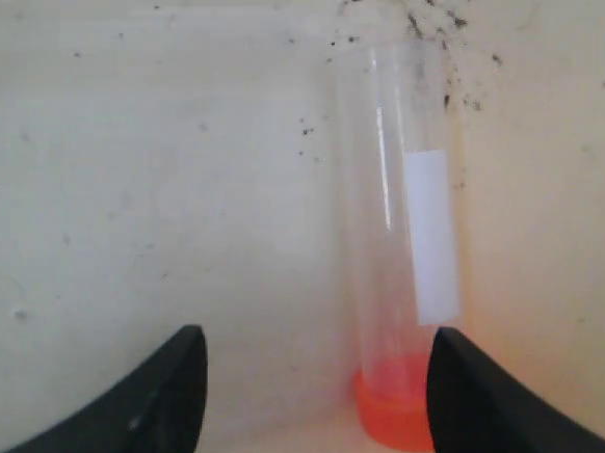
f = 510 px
tool tip to the white label at pixel x=432, y=234 along axis = 3.2 cm.
Wrist-cam up/down from the gripper axis toward the white label at pixel x=432, y=234 = Up.
end effector line-up move for the orange cap at pixel x=395, y=409 = 2.0 cm right; 2.5 cm down.
